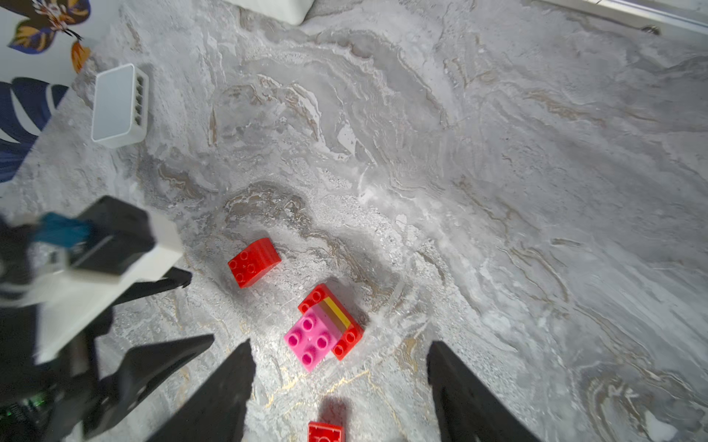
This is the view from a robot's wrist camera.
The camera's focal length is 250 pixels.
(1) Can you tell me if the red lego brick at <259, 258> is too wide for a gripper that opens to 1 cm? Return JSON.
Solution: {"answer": true}
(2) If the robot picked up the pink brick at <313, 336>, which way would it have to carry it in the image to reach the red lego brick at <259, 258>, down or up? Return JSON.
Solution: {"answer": "up"}
